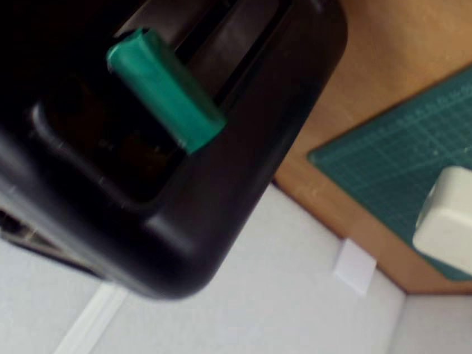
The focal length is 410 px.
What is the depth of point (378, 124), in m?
0.50
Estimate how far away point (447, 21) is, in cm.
36.0
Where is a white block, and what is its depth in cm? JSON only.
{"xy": [355, 265], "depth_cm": 78.3}
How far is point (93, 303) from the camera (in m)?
0.57
